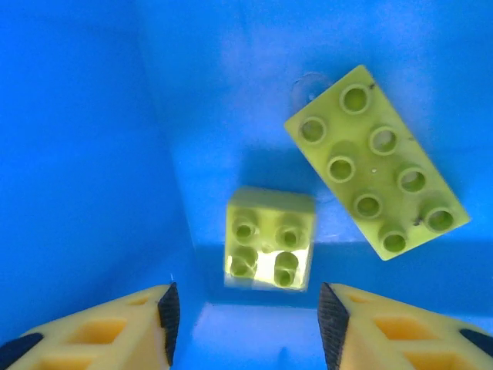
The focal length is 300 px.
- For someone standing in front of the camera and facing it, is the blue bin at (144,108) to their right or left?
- right
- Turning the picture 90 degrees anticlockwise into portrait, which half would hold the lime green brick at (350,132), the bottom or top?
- top
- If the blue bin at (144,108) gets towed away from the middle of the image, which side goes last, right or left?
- right
